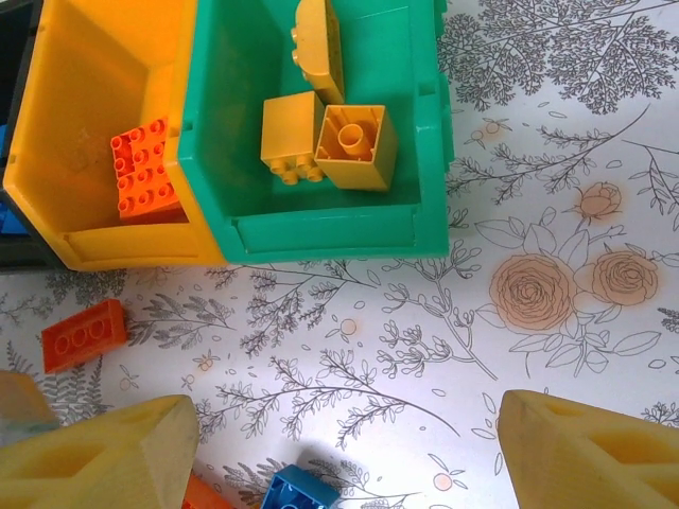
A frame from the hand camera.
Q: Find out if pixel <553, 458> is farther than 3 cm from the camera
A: yes
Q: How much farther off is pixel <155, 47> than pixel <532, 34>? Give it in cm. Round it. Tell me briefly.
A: About 7 cm.
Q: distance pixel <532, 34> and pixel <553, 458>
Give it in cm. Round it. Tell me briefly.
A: Close to 24 cm.
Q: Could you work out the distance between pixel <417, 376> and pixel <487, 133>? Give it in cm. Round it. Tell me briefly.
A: Looks like 14 cm.
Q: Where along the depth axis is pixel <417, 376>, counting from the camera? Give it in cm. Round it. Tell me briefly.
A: I'd estimate 21 cm.
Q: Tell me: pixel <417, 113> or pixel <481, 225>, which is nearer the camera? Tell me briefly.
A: Pixel <417, 113> is the nearer one.
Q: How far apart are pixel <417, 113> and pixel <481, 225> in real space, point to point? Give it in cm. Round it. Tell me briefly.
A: About 8 cm, straight-line.
